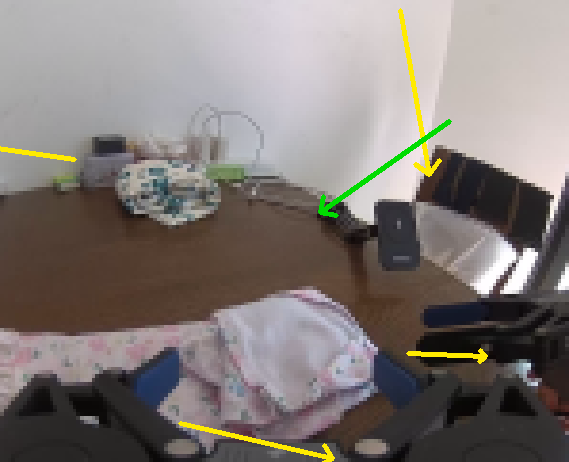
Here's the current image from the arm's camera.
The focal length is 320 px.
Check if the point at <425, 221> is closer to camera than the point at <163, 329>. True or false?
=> false
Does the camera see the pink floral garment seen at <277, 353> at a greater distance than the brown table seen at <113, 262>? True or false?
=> false
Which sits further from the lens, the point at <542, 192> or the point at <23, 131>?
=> the point at <542, 192>
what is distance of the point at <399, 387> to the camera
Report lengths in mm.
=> 102 mm
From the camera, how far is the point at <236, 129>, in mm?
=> 767 mm
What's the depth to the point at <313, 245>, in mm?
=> 457 mm
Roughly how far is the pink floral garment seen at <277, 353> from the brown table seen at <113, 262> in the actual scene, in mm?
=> 233 mm
